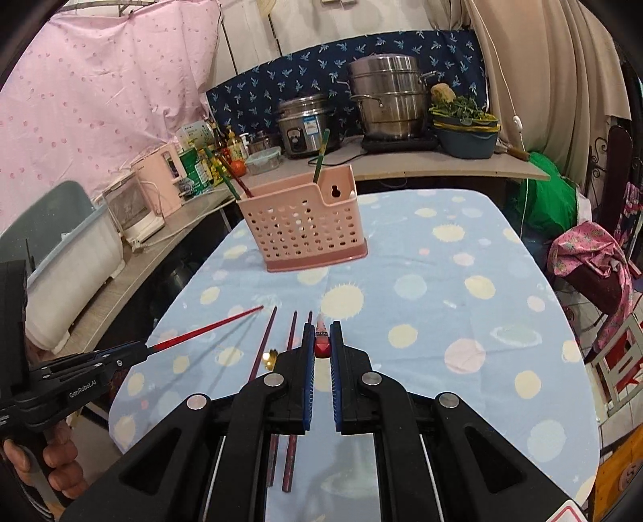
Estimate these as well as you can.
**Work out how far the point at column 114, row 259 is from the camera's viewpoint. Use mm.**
Roughly 471 mm.

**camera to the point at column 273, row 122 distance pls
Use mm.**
Roughly 1166 mm.

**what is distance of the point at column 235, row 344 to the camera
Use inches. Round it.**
Roughly 13 in.

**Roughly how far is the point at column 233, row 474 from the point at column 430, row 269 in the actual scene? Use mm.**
Roughly 364 mm.

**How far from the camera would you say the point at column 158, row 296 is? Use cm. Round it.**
Roughly 69 cm.

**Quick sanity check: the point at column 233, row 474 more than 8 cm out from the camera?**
Nope.

